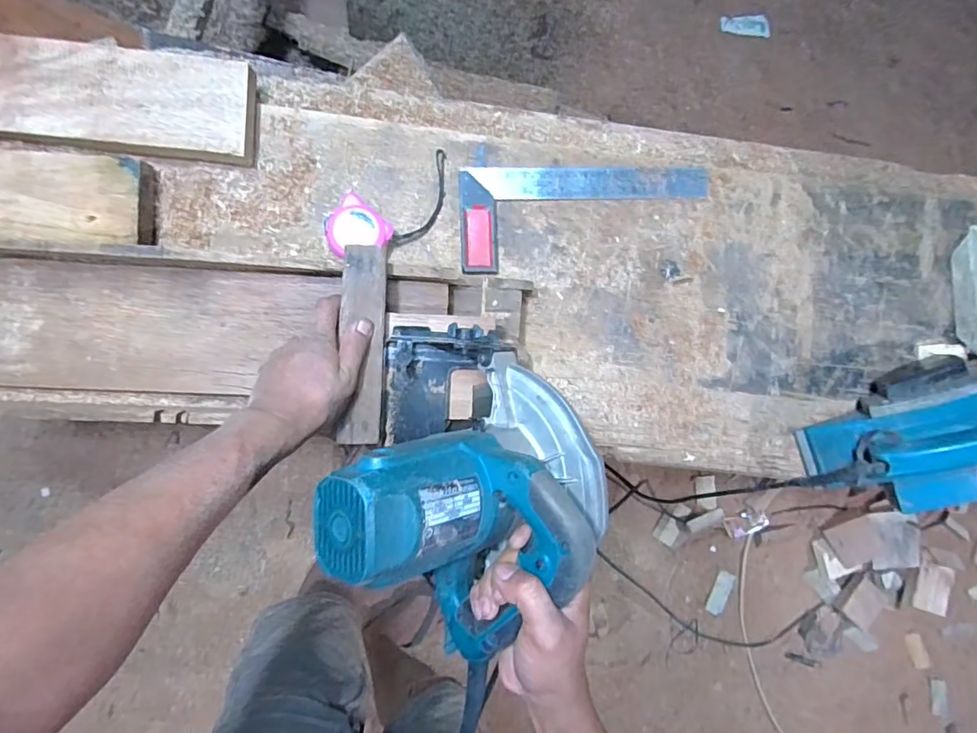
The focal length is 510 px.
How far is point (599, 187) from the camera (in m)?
0.61
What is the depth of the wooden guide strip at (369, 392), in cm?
49.8
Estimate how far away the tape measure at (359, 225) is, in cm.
57.8
